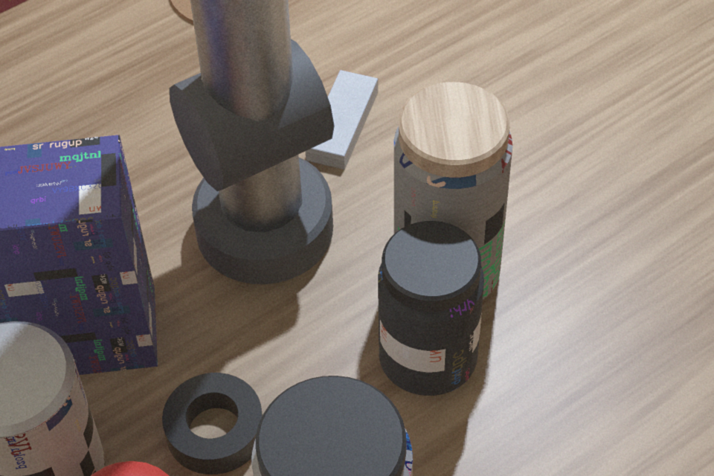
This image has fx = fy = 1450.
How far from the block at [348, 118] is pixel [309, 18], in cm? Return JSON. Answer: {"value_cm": 12.1}
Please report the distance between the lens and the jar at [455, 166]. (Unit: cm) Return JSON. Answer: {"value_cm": 82.1}
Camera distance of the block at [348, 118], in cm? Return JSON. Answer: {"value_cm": 102.0}
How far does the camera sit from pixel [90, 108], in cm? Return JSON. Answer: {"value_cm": 105.2}
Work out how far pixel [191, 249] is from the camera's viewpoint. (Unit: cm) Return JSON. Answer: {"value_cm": 97.2}
